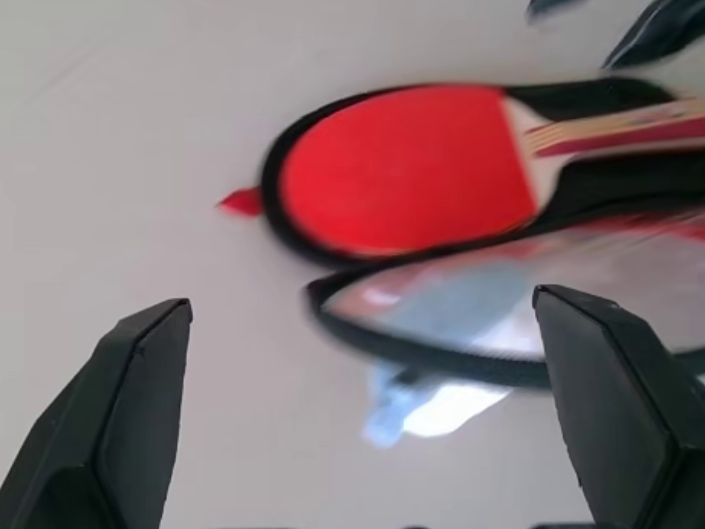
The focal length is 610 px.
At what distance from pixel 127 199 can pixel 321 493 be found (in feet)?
0.814

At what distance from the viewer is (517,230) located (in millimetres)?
343

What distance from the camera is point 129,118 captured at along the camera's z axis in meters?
0.472

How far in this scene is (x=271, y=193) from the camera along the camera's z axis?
38.0 cm

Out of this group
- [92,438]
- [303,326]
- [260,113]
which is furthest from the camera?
[260,113]

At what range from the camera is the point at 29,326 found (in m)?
0.346

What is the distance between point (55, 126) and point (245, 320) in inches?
10.41

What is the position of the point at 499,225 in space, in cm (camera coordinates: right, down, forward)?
(8.2, -2.2, 34.7)

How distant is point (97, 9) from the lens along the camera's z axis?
0.593 metres

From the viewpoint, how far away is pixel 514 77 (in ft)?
1.513

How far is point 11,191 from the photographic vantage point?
1.401ft

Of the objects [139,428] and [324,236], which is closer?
[139,428]

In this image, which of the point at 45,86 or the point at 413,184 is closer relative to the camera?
the point at 413,184

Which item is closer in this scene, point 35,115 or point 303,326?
point 303,326

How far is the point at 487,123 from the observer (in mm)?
397

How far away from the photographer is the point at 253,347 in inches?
12.82

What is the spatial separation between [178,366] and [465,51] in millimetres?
438

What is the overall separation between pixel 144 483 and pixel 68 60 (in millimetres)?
545

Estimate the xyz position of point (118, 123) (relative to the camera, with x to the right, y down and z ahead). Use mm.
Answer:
(-183, -111, 469)

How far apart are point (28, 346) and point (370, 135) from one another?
24.6 centimetres

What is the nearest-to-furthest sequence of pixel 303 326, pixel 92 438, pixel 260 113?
pixel 92 438, pixel 303 326, pixel 260 113

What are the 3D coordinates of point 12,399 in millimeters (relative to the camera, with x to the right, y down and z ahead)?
(-185, 74, 315)

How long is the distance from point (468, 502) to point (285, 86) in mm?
343
